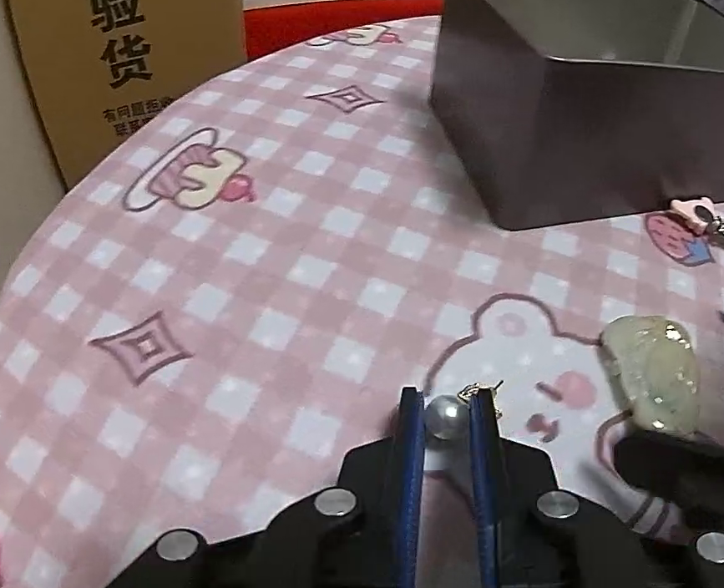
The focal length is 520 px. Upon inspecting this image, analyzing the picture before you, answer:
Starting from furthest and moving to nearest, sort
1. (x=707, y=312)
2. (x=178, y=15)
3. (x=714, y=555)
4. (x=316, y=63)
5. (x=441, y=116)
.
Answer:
(x=178, y=15), (x=316, y=63), (x=441, y=116), (x=707, y=312), (x=714, y=555)

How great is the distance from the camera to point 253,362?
0.469ft

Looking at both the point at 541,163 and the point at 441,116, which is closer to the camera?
the point at 541,163

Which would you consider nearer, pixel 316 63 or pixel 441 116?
pixel 441 116

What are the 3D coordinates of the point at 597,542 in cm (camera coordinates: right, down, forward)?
(3.4, 3.8, 6.5)

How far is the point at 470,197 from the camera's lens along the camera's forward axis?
18.6 cm

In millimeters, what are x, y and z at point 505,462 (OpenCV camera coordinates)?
(26, 32, 90)

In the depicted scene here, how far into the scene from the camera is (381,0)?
1187 mm

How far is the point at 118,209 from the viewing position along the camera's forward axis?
0.595 ft

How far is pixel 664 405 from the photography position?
5.08 inches

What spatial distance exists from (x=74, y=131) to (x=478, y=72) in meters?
1.022

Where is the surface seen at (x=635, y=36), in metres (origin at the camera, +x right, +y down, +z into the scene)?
(0.136, -0.134, 0.214)

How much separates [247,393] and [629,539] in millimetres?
102

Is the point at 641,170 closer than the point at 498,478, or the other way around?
the point at 498,478

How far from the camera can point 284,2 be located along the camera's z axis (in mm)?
1153

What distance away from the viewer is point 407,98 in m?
0.228

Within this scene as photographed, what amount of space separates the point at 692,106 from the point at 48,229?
242 millimetres

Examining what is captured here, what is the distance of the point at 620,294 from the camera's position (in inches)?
6.21

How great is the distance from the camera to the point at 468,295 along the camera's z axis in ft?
0.519

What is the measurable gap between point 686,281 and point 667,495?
0.096m

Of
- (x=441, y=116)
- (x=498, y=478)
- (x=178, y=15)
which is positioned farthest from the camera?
(x=178, y=15)

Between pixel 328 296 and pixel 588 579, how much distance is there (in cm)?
11.4

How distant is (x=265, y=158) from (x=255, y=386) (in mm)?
99
